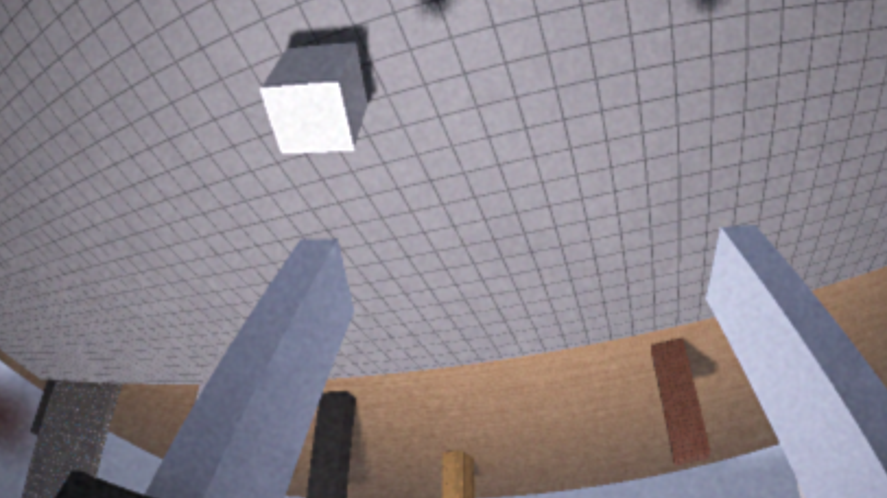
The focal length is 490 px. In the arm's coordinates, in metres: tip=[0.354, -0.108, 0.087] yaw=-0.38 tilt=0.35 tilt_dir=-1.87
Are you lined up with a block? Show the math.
Block: pixel (315, 99)
Spot straight below the gripper: (510, 47)
Offset right in the image ≈ -0.076 m
Offset up in the image ≈ 0.001 m
Image right, in the arm's axes = (cos(yaw), sin(yaw)) = (cos(-0.38), sin(-0.38)) = (0.929, -0.371)
Image up, in the arm's axes = (-sin(yaw), cos(yaw)) = (0.371, 0.929)
Move = offset right × image right + offset up × image up = -0.076 × (0.929, -0.371) + 0.001 × (0.371, 0.929) = (-0.070, 0.029) m
New position = tip + move = (0.354, -0.108) + (-0.070, 0.029) = (0.284, -0.079) m
Length of the move = √((-0.070)² + 0.029²) = 0.076 m
Lined up (within 0.02 m)? 0.076 ≥ 0.02, so no
